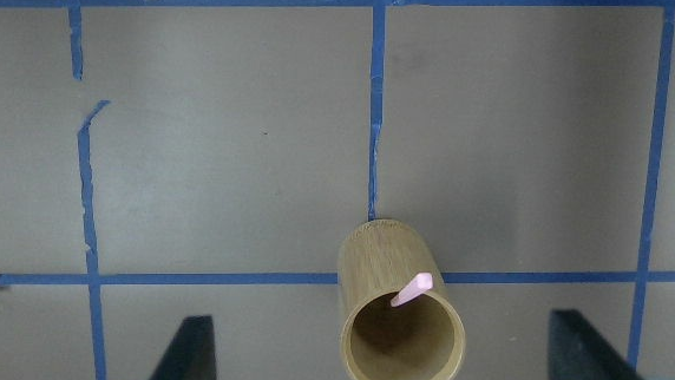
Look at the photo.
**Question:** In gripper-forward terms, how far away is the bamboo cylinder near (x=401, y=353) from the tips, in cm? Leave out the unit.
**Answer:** 22.9

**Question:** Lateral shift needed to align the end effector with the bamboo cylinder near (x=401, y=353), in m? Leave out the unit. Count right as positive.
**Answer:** 0.034

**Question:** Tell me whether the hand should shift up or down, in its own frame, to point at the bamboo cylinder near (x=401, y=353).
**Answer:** down

